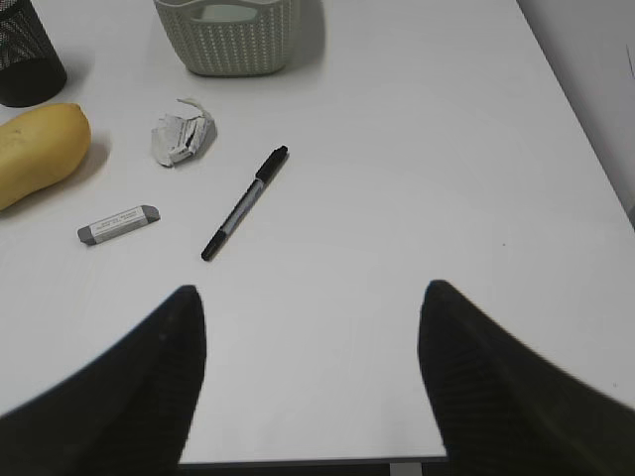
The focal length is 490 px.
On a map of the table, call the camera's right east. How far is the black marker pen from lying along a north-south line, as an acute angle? 28°
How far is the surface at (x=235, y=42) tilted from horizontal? 81°
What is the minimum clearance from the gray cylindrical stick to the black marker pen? 5.6 cm
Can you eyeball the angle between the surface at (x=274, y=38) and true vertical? 11°
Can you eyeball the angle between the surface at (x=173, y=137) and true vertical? 67°
